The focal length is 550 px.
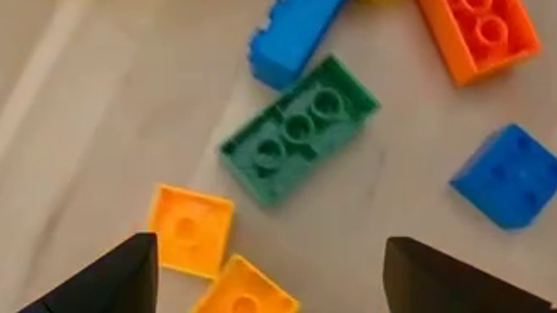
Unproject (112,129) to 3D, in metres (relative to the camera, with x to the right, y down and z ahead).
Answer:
(-0.076, -0.012, 0.243)

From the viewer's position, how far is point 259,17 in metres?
0.260

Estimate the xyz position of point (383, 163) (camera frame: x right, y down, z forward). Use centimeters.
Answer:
(4.6, 0.3, 25.3)

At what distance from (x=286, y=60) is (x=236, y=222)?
0.240 feet

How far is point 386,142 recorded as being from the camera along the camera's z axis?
0.255m

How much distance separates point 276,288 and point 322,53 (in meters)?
0.111

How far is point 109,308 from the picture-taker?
71 mm

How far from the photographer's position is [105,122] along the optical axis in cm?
24.3

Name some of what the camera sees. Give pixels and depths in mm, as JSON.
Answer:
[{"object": "green block", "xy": [302, 126], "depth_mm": 234}, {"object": "blue square block", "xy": [508, 175], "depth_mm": 237}]

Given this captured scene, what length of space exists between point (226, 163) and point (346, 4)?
3.93 inches

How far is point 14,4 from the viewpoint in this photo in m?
0.249

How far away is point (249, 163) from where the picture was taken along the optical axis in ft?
0.752

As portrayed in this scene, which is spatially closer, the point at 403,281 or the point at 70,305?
the point at 70,305

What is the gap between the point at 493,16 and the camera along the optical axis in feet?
0.815

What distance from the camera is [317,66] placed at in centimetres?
23.4

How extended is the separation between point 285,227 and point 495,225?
0.092 meters

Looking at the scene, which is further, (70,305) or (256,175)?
(256,175)

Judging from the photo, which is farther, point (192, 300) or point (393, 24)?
point (393, 24)
